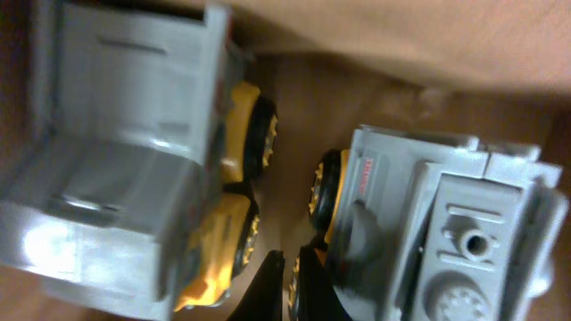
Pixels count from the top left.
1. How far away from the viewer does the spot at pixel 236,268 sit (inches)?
It's roughly 4.1 inches from the lens.
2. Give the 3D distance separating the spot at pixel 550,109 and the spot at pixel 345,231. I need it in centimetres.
It's about 10.5 centimetres.
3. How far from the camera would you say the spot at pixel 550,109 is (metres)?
It's about 0.119 metres away.
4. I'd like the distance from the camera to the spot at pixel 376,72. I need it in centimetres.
Approximately 11.7 centimetres.
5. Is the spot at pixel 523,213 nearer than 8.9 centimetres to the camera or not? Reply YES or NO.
YES
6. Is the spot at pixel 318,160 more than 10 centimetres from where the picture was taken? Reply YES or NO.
YES
